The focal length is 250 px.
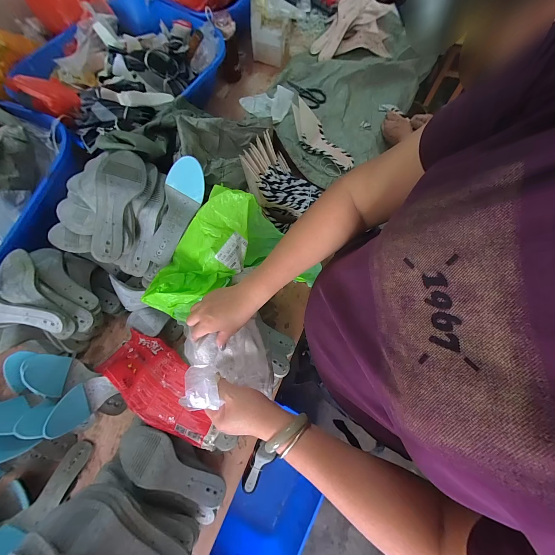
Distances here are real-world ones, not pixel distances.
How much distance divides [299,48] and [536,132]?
4.120ft

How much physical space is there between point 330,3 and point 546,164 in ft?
4.670

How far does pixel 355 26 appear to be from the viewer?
937 mm

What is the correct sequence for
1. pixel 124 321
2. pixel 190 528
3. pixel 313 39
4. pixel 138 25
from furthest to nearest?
pixel 313 39 → pixel 138 25 → pixel 124 321 → pixel 190 528

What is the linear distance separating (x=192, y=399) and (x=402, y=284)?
0.288 meters

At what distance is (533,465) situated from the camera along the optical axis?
12.1cm

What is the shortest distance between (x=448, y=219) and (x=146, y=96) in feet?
2.849

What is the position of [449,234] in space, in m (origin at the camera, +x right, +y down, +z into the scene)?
(0.109, -0.027, 0.157)

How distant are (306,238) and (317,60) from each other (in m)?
0.984

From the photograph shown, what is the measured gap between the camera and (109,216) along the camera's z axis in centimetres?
50.5

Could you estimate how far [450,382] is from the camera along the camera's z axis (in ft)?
0.489

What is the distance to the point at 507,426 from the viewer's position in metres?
0.129

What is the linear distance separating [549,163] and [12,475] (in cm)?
105.0

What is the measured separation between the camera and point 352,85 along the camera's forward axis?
3.047 feet

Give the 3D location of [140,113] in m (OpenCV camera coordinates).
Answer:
(-0.376, -0.450, 0.679)

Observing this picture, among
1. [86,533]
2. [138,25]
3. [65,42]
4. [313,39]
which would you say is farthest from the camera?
[313,39]

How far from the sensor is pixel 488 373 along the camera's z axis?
5.55 inches

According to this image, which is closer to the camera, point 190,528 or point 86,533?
point 86,533

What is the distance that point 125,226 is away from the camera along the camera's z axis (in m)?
0.531

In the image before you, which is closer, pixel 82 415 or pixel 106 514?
pixel 106 514

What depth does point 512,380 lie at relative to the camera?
13.4 cm

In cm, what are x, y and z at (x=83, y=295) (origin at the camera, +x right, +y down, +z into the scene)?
(-47.3, 4.5, 60.4)

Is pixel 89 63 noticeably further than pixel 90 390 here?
Yes
